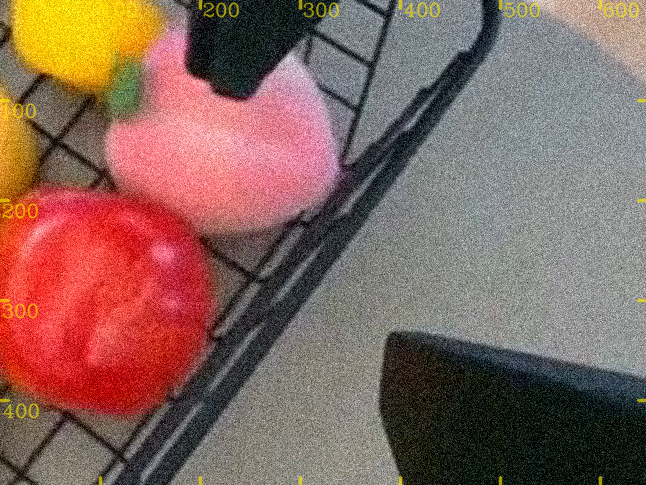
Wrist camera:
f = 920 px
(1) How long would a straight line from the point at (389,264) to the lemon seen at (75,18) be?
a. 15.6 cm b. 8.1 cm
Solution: a. 15.6 cm
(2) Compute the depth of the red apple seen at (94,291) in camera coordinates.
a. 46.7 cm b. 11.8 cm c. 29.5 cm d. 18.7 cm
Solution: c. 29.5 cm
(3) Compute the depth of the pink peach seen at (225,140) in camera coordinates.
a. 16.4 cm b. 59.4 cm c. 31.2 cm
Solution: c. 31.2 cm
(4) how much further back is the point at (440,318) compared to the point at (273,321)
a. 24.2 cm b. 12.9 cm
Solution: b. 12.9 cm
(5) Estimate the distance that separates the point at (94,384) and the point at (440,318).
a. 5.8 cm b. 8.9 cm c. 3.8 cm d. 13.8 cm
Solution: d. 13.8 cm
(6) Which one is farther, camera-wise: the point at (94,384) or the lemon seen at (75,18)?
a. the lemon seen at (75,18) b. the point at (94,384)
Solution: a. the lemon seen at (75,18)
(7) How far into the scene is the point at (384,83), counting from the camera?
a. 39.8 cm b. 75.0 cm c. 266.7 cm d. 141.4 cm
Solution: a. 39.8 cm
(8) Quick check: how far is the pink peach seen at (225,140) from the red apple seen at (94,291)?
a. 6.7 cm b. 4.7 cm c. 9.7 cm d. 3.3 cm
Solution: a. 6.7 cm
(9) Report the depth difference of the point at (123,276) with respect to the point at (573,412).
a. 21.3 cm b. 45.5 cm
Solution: a. 21.3 cm
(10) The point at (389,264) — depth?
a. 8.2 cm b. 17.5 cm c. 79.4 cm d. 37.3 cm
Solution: d. 37.3 cm
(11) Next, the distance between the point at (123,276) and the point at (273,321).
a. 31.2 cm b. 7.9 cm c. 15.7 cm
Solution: b. 7.9 cm
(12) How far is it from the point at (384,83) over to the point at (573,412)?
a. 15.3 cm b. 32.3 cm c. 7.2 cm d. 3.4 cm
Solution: b. 32.3 cm
